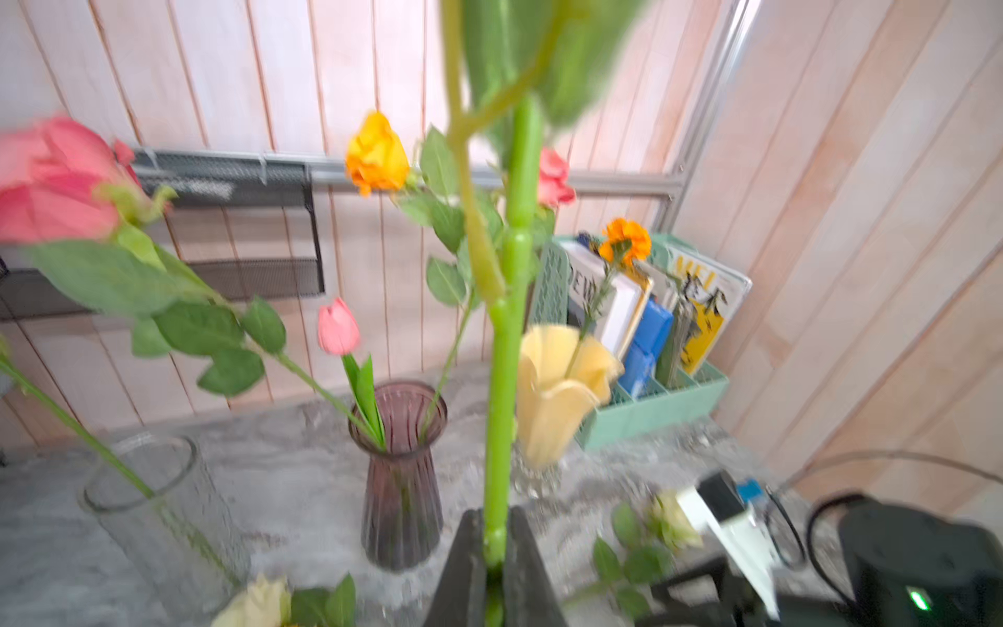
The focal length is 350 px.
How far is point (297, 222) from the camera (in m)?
0.54
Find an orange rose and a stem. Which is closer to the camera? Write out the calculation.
Orange rose: at (377, 166), depth ≈ 31.3 cm
Stem: at (426, 419), depth ≈ 36.3 cm
Compare the depths: 31.3 < 36.3
Answer: orange rose
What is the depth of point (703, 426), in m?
0.71
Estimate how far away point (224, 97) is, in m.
0.43
